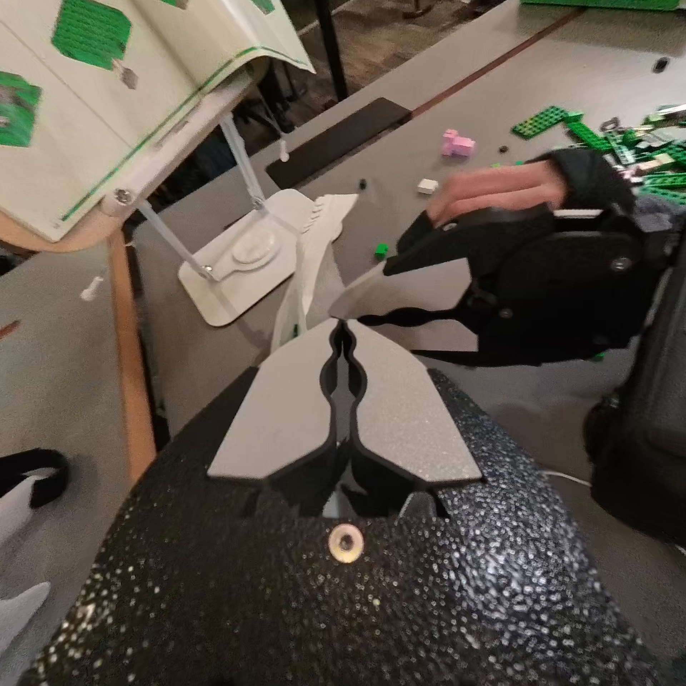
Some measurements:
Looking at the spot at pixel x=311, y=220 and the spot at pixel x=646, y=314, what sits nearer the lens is the spot at pixel x=646, y=314.
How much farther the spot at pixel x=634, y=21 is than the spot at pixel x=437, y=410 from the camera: 353 millimetres.
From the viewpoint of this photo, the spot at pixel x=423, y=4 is 2446 millimetres away.
